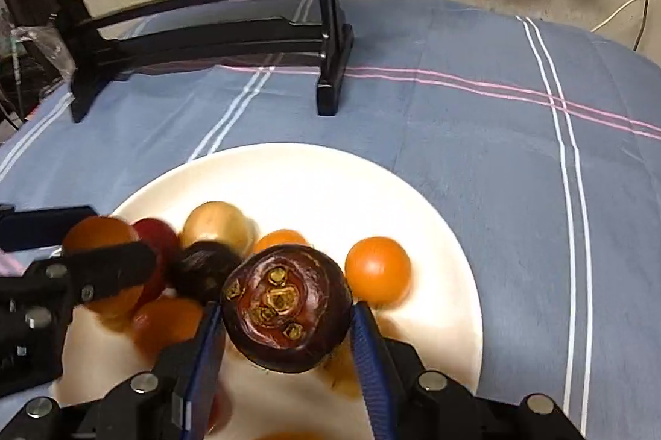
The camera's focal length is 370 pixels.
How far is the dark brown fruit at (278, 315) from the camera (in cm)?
11.7
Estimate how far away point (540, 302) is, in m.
0.180
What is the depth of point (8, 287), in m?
0.078
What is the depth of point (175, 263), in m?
0.201
